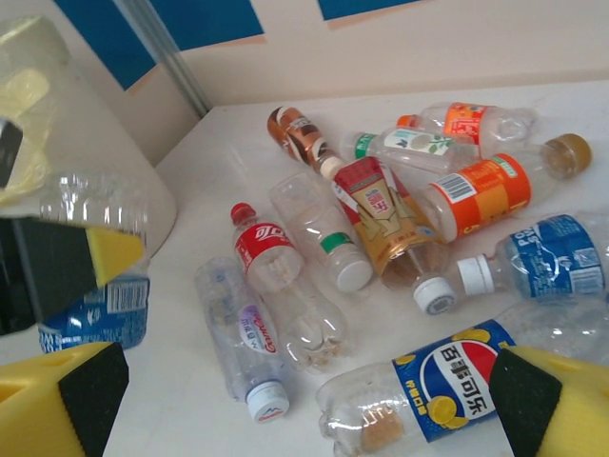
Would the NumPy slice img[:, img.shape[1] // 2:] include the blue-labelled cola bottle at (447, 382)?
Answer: Yes.
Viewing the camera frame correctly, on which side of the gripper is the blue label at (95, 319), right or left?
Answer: Left.
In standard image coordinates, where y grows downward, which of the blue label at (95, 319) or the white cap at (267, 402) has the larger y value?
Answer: The white cap.
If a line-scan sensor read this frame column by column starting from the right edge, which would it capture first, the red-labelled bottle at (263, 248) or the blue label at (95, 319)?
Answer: The red-labelled bottle.
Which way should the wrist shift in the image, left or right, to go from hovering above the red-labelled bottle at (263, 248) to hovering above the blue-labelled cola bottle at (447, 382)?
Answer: Right.
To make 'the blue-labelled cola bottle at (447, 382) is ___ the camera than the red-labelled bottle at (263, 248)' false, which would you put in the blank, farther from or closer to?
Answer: Farther from.
